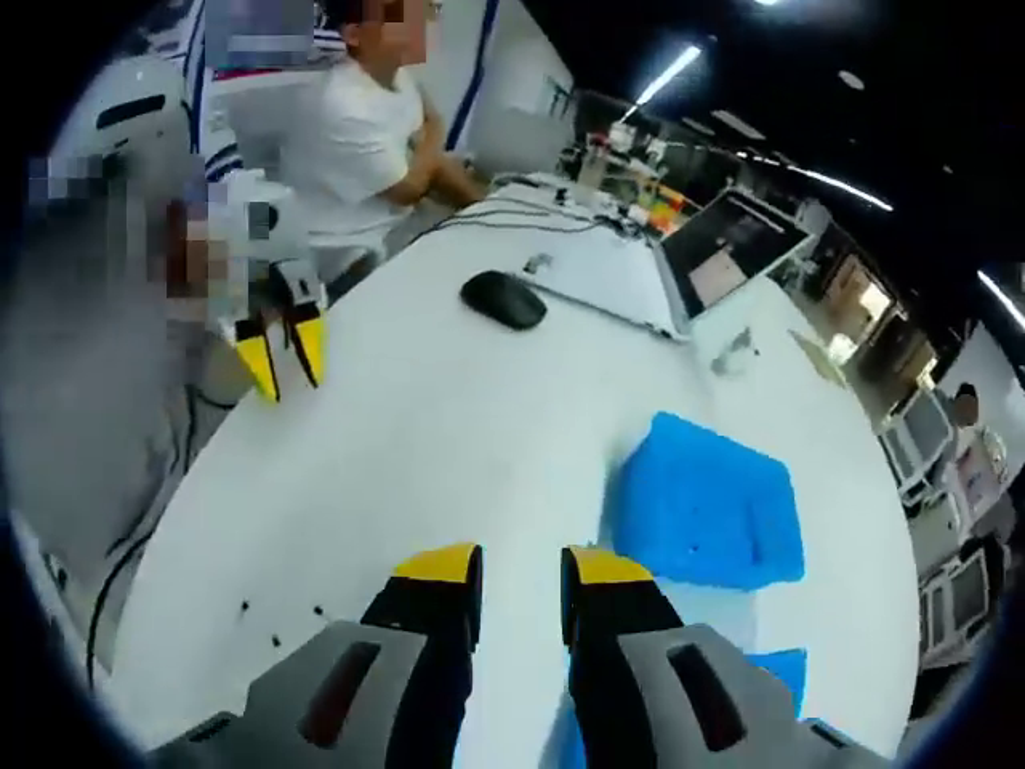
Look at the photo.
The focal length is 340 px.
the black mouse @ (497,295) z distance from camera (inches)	13.9
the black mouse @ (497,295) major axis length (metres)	0.096
